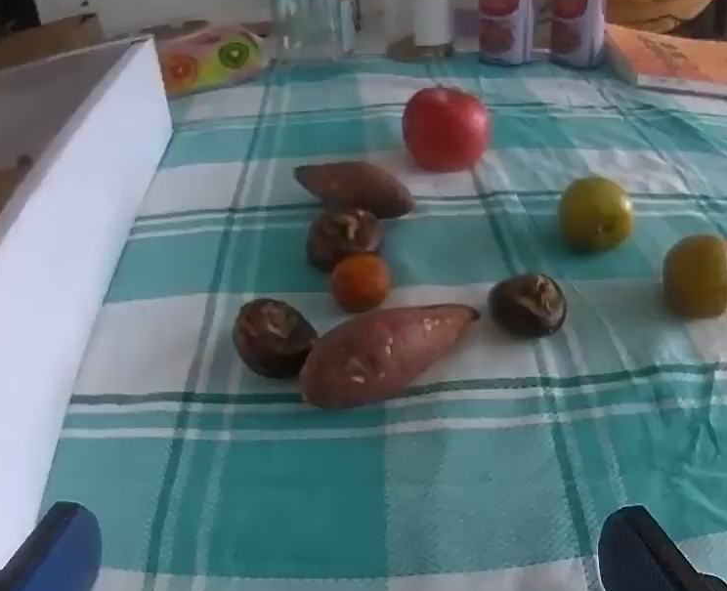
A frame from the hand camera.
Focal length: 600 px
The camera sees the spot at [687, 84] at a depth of 22.7 inches.
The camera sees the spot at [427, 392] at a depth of 11.3 inches.
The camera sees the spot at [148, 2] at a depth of 103.1 inches.
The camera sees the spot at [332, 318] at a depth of 13.0 inches.
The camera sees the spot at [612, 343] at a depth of 12.0 inches.
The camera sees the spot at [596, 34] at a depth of 24.1 inches.
